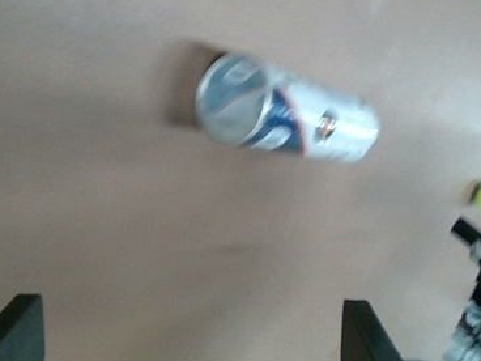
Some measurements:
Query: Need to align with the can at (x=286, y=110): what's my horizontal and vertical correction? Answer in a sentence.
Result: It needs 6.2 cm to the right and 6.0 cm up.
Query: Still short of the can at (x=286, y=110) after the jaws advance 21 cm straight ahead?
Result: Yes.
